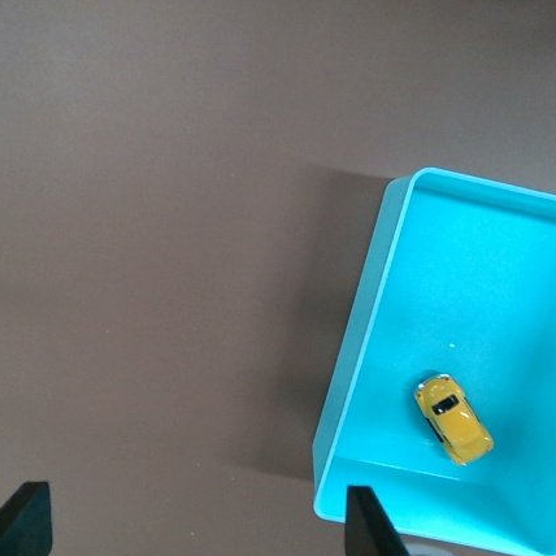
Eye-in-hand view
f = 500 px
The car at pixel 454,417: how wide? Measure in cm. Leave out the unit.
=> 4.3
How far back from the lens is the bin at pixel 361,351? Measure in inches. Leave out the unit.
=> 16.5
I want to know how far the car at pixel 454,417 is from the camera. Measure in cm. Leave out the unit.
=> 50.5
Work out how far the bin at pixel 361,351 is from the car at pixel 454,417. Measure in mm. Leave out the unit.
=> 161
